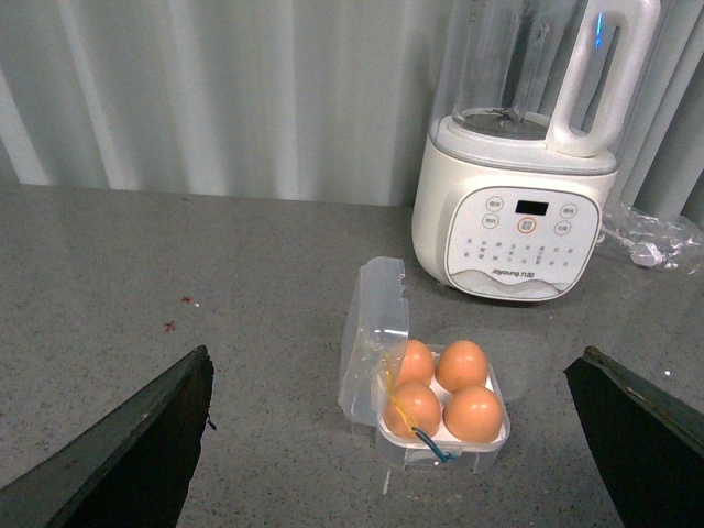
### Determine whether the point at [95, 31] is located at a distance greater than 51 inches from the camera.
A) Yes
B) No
B)

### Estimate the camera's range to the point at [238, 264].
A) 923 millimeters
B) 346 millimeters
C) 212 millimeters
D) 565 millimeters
D)

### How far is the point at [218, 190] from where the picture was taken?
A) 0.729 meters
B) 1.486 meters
A)

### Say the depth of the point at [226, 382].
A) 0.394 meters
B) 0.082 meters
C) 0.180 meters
A)

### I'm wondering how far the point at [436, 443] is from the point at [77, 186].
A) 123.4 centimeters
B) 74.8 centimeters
B)

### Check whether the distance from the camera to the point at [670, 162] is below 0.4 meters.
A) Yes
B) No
B)

